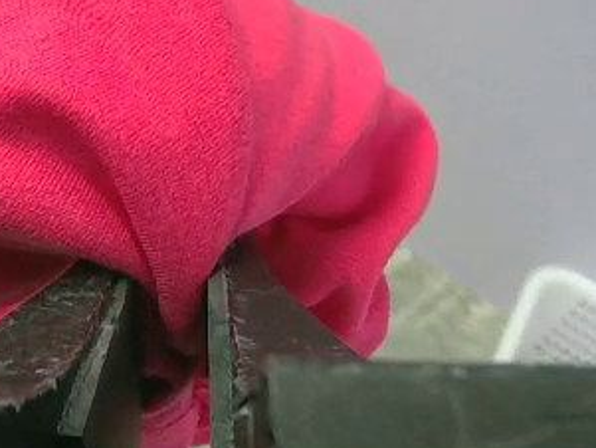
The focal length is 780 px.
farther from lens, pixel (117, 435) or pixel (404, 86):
pixel (404, 86)
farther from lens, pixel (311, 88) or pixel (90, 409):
pixel (311, 88)
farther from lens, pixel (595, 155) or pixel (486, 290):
pixel (486, 290)
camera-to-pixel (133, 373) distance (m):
0.110
